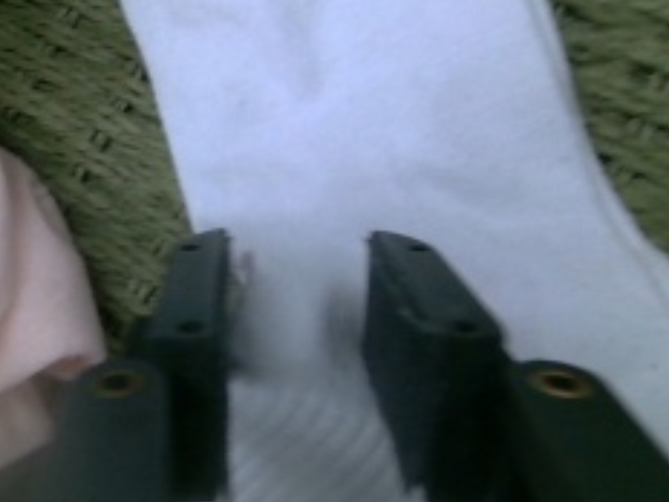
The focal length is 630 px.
**Question:** Depth to the spot at <266, 431>, please.
(A) 0.366 meters (B) 0.106 meters (C) 0.057 meters (D) 0.197 meters
**Answer:** B

**Question:** What's the distance from my viewpoint to the spot at <341, 7>?
(A) 0.035 meters (B) 0.069 meters (C) 0.137 meters (D) 0.018 meters
**Answer:** C

**Question:** Checking: how far is the spot at <361, 27> from my camera right now?
(A) 0.076 meters (B) 0.230 meters (C) 0.132 meters (D) 0.401 meters
**Answer:** C

**Question:** How far off is the spot at <266, 431> from the spot at <122, 200>?
(A) 0.104 meters (B) 0.046 meters (C) 0.069 meters
**Answer:** C

**Question:** Report the depth value at the spot at <497, 451>.
(A) 0.075 meters (B) 0.149 meters
**Answer:** A

**Question:** Could you estimate how far the spot at <67, 70> is from the camera?
(A) 0.148 meters (B) 0.287 meters
**Answer:** A

**Question:** What's the camera's distance to the spot at <405, 304>?
(A) 0.136 meters (B) 0.084 meters (C) 0.052 meters
**Answer:** B

